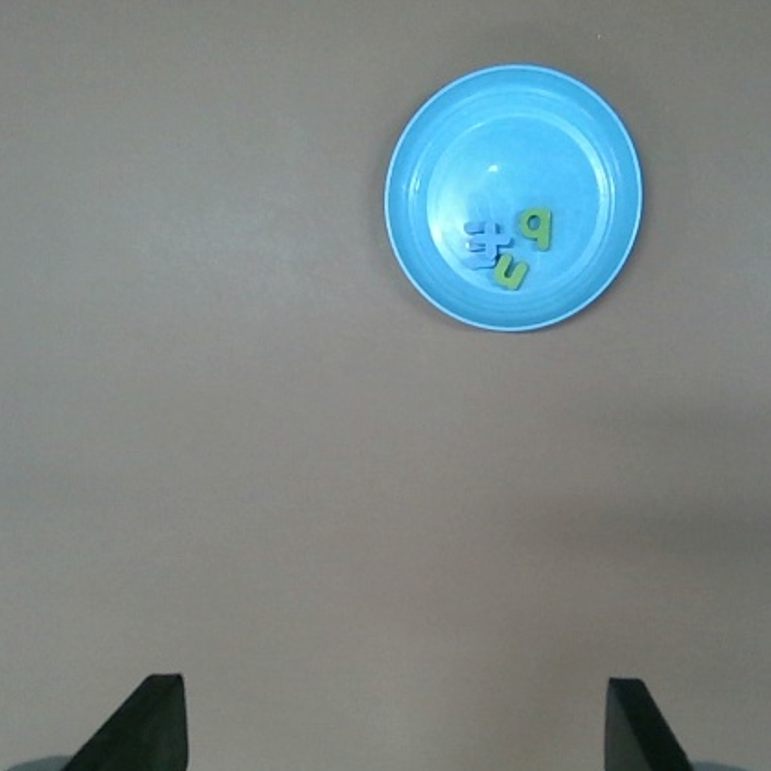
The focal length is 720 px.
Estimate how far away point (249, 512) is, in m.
0.642
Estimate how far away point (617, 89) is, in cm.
55.4
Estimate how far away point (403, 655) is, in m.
0.657
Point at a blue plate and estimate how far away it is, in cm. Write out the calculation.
Position in the image: (514, 183)
Opposite edges: (513, 67), (513, 330)
Apparent size = 330 - 67 = 263 px
Real size ≈ 19.9 cm
Distance from the camera = focal length * real size / apparent size = 720 * 19.9 / 263 = 54.5 cm
